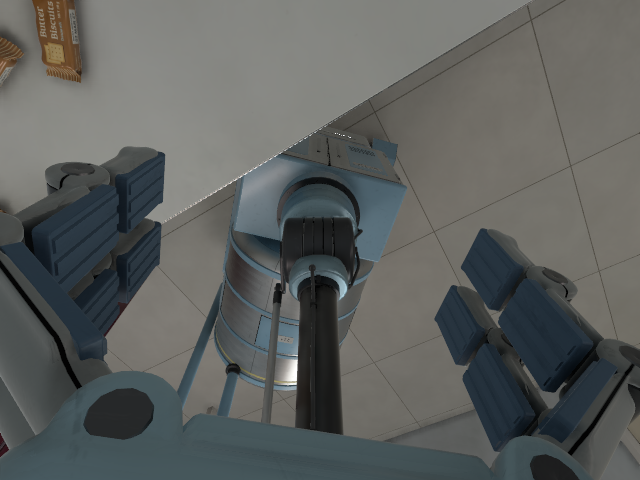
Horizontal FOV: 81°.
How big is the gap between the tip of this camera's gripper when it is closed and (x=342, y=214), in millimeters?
626

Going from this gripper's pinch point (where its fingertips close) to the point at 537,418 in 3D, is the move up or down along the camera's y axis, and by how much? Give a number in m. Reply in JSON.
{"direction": "down", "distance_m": 0.051}

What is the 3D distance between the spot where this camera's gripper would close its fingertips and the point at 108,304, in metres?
0.074

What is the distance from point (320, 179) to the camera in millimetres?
840

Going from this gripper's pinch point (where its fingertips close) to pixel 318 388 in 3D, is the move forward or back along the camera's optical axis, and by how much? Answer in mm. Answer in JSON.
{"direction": "forward", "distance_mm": 361}

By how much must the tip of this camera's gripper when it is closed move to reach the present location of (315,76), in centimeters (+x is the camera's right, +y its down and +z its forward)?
(-0.5, -22.8, 36.5)

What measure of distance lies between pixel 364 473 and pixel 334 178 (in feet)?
2.700

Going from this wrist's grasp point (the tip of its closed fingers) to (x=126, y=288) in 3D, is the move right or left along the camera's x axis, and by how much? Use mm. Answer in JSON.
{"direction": "left", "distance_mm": 64}

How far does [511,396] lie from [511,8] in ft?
1.755

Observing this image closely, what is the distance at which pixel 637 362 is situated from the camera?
0.284 feet

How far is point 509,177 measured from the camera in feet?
5.001

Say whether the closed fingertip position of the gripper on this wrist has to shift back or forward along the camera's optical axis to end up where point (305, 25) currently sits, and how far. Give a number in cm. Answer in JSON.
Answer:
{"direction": "forward", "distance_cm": 33.5}

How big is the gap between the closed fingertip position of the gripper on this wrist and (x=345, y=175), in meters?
0.759

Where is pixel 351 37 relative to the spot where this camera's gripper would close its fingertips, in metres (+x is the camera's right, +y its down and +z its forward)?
(0.043, -0.270, 0.342)

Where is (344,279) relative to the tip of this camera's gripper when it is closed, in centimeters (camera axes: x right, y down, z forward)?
(4.5, 6.8, 50.8)

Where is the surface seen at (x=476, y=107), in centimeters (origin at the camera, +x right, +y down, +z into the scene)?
(58.7, -49.7, 139.2)

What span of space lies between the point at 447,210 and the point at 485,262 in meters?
1.544

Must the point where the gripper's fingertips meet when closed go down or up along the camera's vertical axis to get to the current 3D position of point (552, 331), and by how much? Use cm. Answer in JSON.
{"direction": "down", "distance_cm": 2.3}

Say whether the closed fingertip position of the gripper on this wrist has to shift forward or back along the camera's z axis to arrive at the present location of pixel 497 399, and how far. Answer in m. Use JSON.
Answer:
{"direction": "back", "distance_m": 0.032}

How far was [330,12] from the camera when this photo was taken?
0.477 metres
